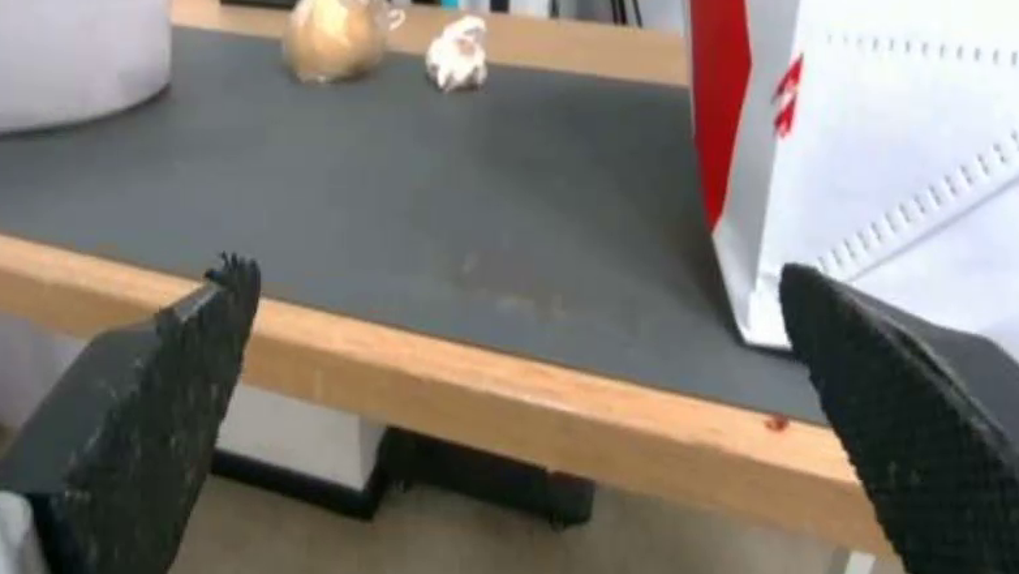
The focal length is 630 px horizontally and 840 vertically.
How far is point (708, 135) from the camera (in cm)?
28.4
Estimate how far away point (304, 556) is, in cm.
120.3
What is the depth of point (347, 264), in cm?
32.7
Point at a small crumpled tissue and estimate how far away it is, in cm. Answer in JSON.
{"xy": [456, 58], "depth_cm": 55.3}
